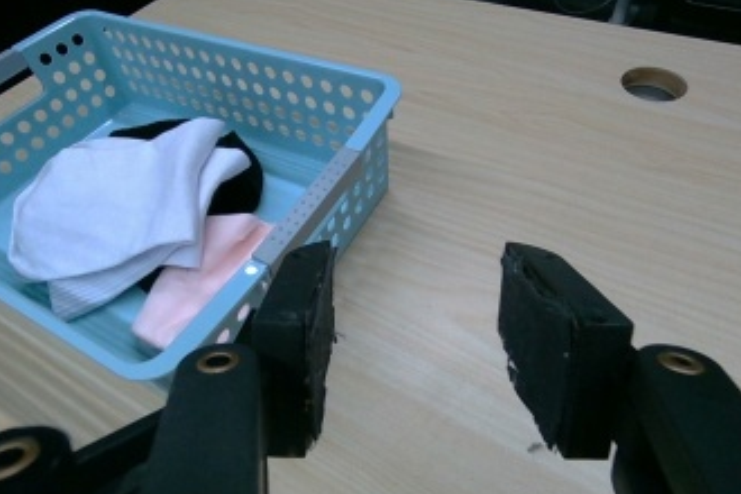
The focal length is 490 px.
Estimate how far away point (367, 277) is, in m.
0.300
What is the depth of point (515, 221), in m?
0.318
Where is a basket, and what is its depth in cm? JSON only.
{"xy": [122, 72], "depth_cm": 41.3}
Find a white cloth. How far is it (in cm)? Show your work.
Pixel: (111, 203)
Opposite edges: (9, 257), (247, 158)
Span in pixels = √((247 - 9)² + (257 - 158)²) = 258 px
True span ≈ 16.2 cm
Depth = focal length · true span / span in pixels = 490 · 16.2 / 258 = 30.8 cm
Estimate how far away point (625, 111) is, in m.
0.374
